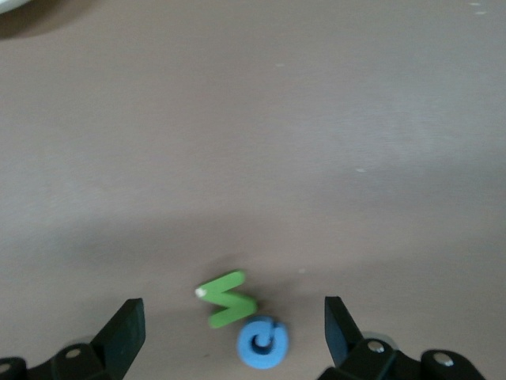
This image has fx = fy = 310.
Operator: If the curled round blue letter at [262, 340] stays put, does the gripper need to shift left to align with it?
Robot: No.
Operator: What camera-frame translation would place the green Z-shaped letter at [239, 306] exactly where the curled round blue letter at [262, 340] is (left/right, up/down, forward/back)?
Robot: Right 0.015 m / down 0.022 m / back 0.000 m.
